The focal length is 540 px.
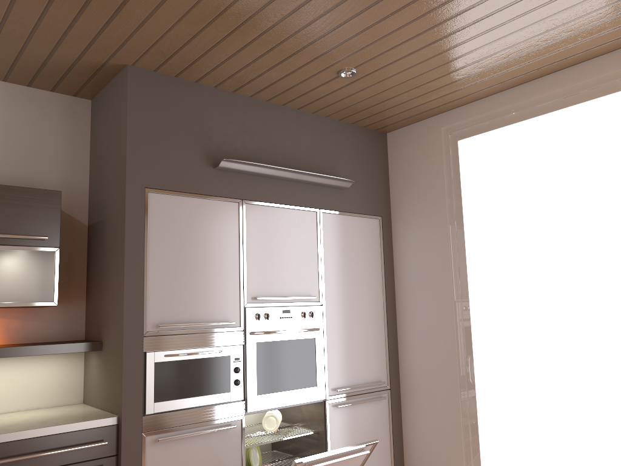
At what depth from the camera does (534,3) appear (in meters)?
2.38

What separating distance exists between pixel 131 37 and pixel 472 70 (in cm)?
183

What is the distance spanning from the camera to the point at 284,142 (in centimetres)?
345

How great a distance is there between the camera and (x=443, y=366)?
3.56 m

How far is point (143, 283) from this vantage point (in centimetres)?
274

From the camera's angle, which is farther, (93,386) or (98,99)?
(98,99)

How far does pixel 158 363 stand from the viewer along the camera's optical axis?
2738mm

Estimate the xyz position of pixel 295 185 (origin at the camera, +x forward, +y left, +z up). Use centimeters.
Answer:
(346, 10, 30)

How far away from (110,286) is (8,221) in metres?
0.58

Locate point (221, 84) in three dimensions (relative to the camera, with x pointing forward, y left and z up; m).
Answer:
(3.13, 0.52, 0.86)

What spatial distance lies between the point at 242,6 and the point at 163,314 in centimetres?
155

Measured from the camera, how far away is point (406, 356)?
3.81 m

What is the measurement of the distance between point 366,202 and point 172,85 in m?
1.58

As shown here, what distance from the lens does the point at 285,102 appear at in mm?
3422

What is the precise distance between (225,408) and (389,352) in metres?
1.34

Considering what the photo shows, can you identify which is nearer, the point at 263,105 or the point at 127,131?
the point at 127,131

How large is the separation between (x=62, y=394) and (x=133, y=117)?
1575mm

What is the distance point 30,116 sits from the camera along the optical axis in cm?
306

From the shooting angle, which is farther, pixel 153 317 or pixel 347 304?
pixel 347 304

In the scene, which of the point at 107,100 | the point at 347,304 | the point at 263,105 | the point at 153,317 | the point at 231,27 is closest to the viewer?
the point at 231,27

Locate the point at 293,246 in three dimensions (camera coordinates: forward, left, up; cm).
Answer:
(340, 11, -8)

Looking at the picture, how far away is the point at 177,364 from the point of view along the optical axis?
9.19 feet

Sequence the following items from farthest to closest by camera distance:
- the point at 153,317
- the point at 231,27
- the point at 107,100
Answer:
the point at 107,100 → the point at 153,317 → the point at 231,27
